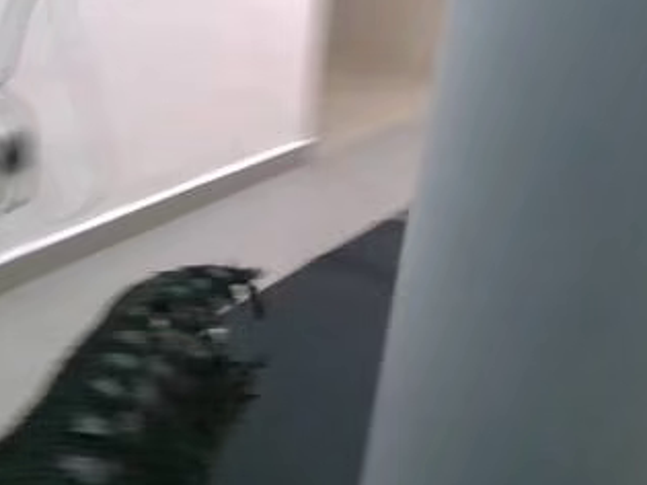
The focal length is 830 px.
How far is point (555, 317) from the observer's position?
2.31 inches

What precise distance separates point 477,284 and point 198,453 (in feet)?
0.106

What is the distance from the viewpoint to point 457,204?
0.209ft

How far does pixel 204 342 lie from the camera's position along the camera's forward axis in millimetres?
85

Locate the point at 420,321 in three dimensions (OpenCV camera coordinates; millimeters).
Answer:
(8, 7, 69)

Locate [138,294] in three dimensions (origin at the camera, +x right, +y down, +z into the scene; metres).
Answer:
(-0.019, 0.006, 0.091)

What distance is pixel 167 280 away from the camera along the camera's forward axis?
3.67 inches

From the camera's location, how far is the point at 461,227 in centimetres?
6.4

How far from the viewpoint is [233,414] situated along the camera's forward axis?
8.5 cm

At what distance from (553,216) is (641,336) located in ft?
0.034

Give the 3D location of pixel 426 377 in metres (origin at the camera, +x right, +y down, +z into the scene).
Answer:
(0.009, 0.011, 0.068)

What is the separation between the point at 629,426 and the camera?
0.191 ft

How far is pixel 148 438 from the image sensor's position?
7.2 centimetres

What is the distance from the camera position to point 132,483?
0.223 ft
